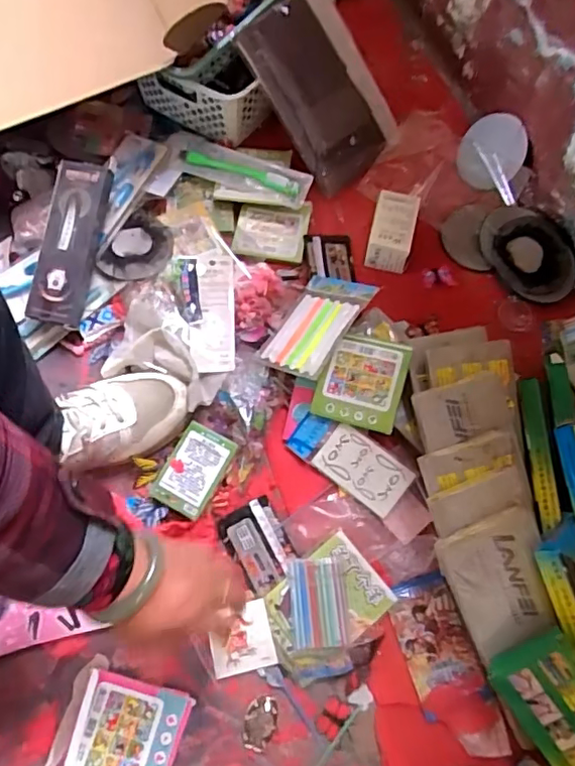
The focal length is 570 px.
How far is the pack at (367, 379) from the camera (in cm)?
60.7
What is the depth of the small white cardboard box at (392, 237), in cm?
70.3
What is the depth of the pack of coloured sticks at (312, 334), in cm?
64.3
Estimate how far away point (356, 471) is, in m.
0.606
